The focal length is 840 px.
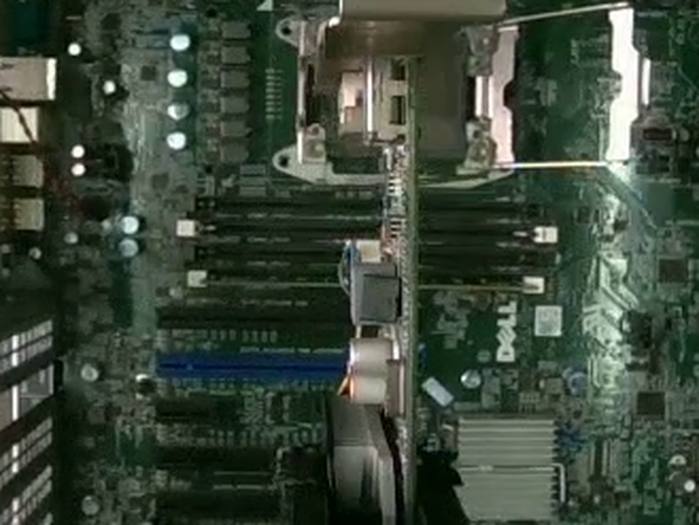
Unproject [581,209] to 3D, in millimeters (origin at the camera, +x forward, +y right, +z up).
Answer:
(361, 99, 23)

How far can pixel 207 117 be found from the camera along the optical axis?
0.352 meters

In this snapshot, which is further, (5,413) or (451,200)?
(451,200)

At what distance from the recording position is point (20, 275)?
33.9 cm

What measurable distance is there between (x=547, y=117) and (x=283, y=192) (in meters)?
0.117

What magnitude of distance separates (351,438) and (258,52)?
0.240 metres

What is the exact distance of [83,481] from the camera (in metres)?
0.363

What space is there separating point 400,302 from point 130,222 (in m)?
0.225

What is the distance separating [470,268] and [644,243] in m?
0.076

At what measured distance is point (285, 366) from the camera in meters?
0.359

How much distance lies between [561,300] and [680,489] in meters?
0.097

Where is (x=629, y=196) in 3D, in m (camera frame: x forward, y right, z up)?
(0.361, 0.120, 0.028)

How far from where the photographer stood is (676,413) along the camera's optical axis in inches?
14.49

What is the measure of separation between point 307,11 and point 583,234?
151 millimetres

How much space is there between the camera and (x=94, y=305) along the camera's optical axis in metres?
0.358

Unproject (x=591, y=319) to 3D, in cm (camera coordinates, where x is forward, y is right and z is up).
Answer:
(36.4, 10.4, -2.5)

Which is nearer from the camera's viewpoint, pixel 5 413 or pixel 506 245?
pixel 5 413

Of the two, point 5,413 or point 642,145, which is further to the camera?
point 642,145

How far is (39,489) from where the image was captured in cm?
33.5

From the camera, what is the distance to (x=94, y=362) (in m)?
0.359

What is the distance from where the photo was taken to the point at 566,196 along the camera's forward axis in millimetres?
361
